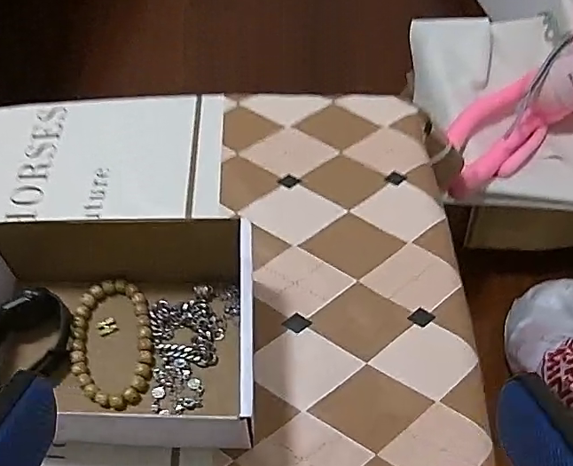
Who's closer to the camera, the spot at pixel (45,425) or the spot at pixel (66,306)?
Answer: The spot at pixel (45,425).
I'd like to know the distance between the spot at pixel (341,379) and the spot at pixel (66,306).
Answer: 183 mm.
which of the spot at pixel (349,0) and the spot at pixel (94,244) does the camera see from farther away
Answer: The spot at pixel (349,0).
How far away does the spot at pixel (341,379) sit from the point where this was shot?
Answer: 333 mm.
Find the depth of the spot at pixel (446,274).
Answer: 377 mm.
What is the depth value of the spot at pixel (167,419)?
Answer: 249 mm.
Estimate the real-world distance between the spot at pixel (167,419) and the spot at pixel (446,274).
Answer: 222 mm.
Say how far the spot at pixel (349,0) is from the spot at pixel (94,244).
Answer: 1262 mm.
